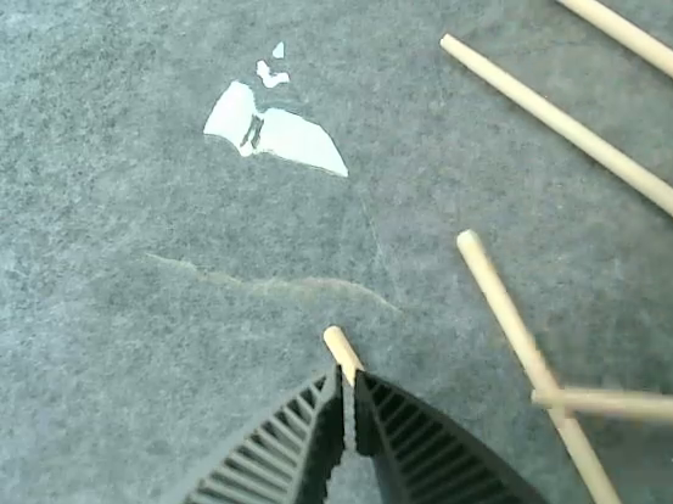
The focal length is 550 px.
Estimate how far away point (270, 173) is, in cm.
16.9
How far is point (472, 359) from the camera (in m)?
0.152
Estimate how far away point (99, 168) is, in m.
0.175
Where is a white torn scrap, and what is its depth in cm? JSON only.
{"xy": [276, 133], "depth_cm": 17.2}
